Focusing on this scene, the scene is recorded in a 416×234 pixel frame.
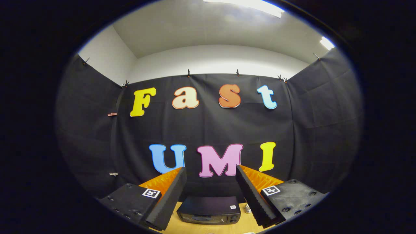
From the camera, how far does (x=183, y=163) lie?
0.703 meters

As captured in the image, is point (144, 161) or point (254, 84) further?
point (254, 84)

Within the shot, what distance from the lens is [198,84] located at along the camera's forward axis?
0.905m

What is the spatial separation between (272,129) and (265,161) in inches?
12.87

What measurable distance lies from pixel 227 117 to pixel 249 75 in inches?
23.55

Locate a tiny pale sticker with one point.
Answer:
[232,206]

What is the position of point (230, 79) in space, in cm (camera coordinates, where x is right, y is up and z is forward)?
(19.1, 42.9, 93.2)

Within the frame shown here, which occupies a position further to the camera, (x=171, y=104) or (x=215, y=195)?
(x=171, y=104)

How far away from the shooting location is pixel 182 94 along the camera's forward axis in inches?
34.50

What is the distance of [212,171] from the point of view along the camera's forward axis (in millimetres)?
688

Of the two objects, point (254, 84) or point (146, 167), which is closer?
point (146, 167)

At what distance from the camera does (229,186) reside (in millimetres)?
627

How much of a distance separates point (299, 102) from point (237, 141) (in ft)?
2.623

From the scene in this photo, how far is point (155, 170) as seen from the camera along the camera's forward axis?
2.220 feet

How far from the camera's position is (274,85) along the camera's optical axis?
93.5cm

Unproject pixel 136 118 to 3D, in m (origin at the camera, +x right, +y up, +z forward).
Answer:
(-0.684, -0.001, 0.791)

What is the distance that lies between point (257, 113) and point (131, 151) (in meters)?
1.204

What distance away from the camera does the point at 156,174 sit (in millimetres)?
663

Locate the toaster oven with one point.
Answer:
(208, 209)
